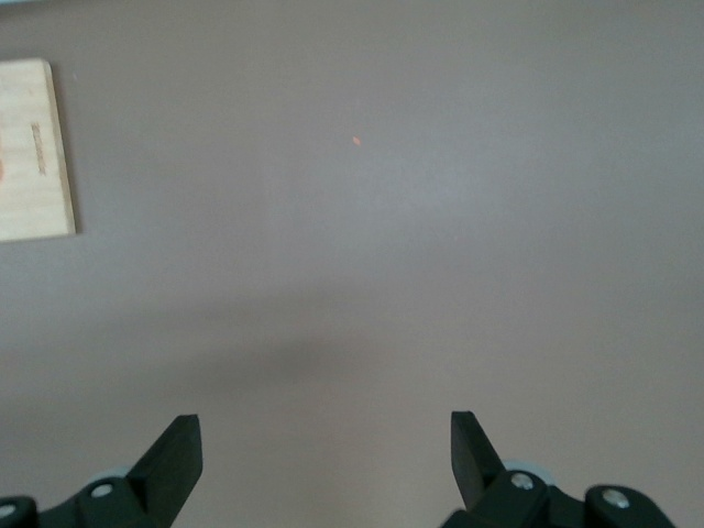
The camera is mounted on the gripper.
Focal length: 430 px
The distance from the camera to the spot at pixel (613, 75) comes out to 584 millimeters.
Relative to the camera, the spot at pixel (575, 301) sits at a depth of 612 millimeters.
Measured point to point, the spot at pixel (250, 281) and the spot at pixel (575, 301) are 470 millimeters apart.
The spot at pixel (255, 441) sits 632 millimeters from the camera.
